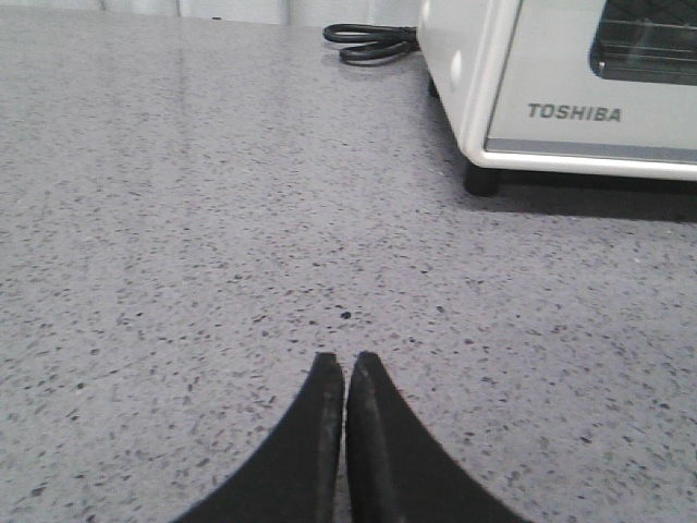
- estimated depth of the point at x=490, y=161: 237 mm.
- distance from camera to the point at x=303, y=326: 192 mm.
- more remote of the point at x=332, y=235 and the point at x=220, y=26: The point at x=220, y=26.
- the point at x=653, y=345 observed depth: 193 mm.
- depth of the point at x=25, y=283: 202 mm.
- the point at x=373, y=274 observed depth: 219 mm.
